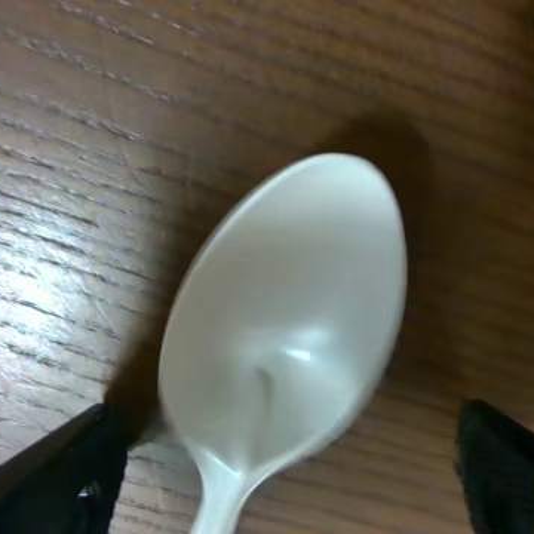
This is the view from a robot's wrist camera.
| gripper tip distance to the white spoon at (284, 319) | 3 cm |
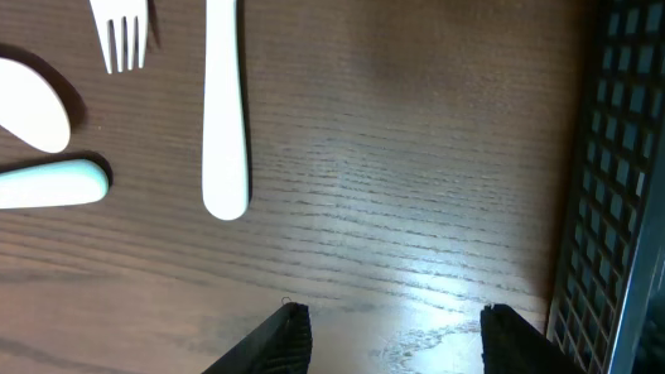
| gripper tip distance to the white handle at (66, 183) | 19 cm |
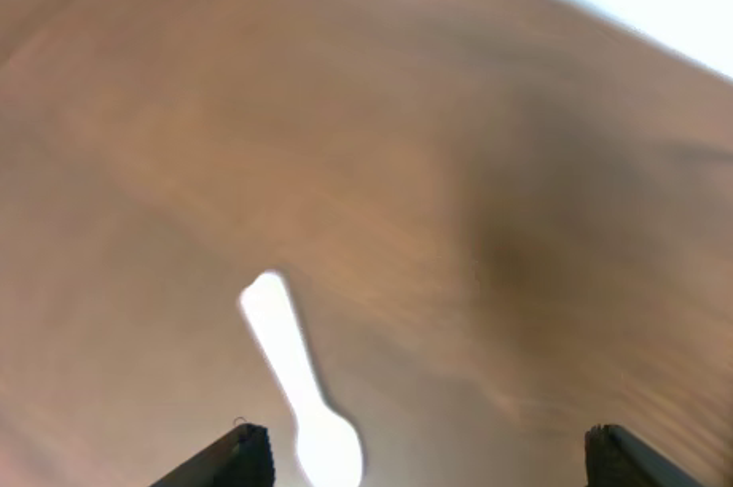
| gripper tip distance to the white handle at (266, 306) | 30 cm |
